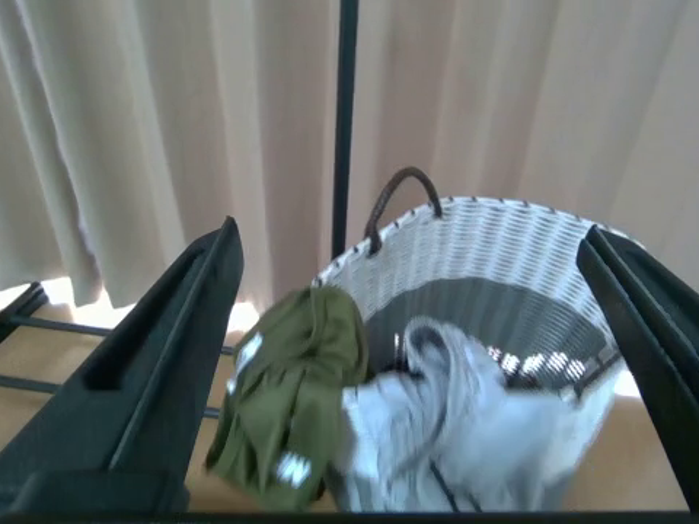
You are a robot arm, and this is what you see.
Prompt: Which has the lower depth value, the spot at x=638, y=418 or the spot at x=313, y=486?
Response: the spot at x=313, y=486

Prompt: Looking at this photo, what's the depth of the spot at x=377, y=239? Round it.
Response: about 62 centimeters

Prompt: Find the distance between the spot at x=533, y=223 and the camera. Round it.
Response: about 72 centimeters

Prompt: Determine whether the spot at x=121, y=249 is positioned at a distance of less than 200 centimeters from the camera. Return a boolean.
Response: true

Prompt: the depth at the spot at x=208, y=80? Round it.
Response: about 78 centimeters

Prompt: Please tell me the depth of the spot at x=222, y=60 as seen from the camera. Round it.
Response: about 76 centimeters

